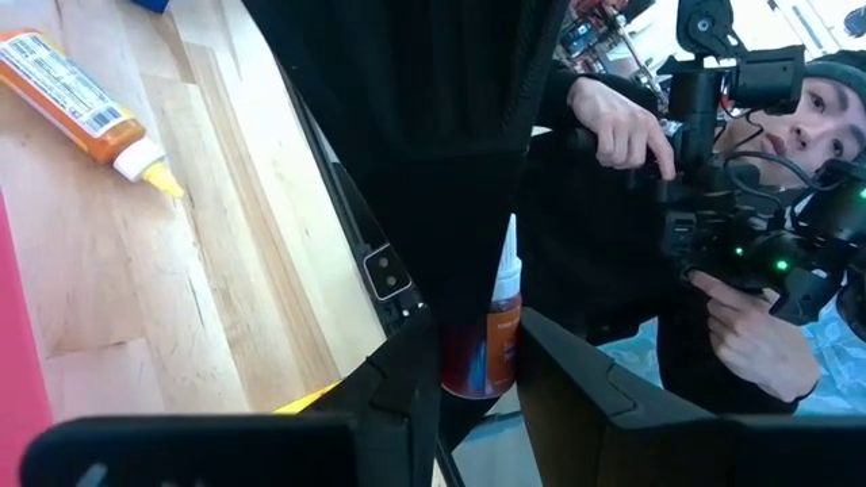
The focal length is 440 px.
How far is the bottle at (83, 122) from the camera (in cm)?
26.2
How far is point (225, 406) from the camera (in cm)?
27.3
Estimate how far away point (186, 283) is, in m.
0.288
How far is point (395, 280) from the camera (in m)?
0.387
